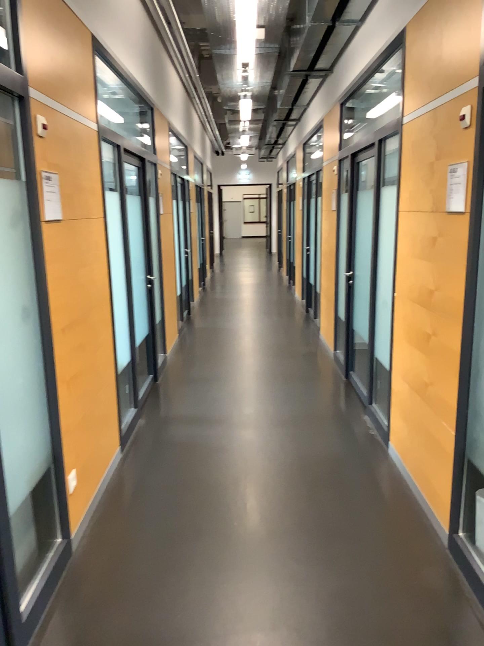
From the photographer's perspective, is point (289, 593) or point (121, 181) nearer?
point (289, 593)

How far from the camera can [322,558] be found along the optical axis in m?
2.50

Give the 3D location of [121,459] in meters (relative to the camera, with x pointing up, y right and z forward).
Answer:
(-0.94, -0.79, 3.51)

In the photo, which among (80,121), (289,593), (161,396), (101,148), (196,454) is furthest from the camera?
(161,396)

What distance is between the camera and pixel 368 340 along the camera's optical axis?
4.84 m

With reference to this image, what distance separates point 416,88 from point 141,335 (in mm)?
2612

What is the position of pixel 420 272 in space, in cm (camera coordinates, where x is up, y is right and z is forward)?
(22, 93, 278)

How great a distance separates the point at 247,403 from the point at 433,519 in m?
2.05

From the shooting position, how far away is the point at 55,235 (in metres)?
2.39

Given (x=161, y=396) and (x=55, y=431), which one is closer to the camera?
(x=55, y=431)

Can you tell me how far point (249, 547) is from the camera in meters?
2.59

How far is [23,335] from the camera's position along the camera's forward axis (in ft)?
6.90

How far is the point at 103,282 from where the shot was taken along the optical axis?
10.6ft

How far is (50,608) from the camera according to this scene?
2.21 meters

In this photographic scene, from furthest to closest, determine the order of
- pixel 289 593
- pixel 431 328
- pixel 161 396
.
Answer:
pixel 161 396
pixel 431 328
pixel 289 593

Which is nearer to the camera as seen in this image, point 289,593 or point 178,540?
point 289,593

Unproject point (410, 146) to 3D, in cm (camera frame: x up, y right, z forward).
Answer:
(88, 88, 279)

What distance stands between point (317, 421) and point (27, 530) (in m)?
2.32

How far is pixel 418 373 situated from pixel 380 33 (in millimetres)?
2315

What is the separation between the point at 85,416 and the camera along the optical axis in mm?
2887

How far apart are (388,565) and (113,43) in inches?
140

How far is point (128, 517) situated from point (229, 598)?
83cm

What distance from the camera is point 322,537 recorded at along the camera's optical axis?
8.71 ft
